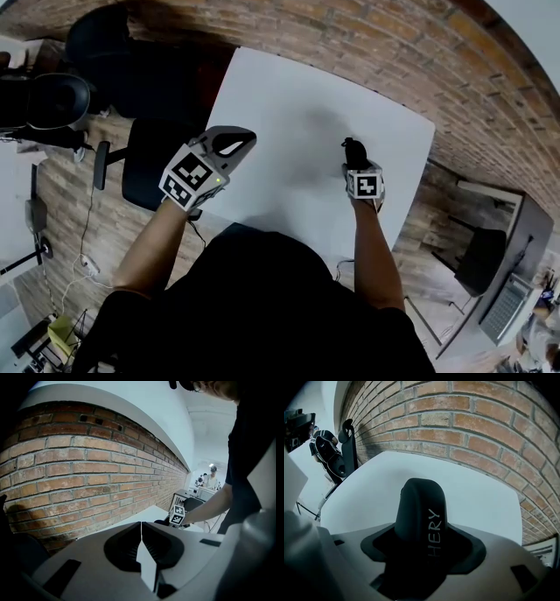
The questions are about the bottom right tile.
The front-to-back separation from pixel (473, 522) back to pixel (357, 509) is 0.04 m.
The direct distance between pixel (400, 465) and pixel (414, 445) works out to 0.12 m.
Comparing pixel (476, 496) and pixel (414, 445), the more distant object is pixel (414, 445).
The nearer to the camera, of pixel (400, 465) and pixel (462, 445), is pixel (462, 445).
Looking through the camera, pixel (410, 441) is about 0.30 m away.
Taking depth into account, pixel (476, 496) and pixel (410, 441) are 0.36 m apart.
A straight line from pixel (473, 522) to pixel (462, 445) would be 0.25 m long.
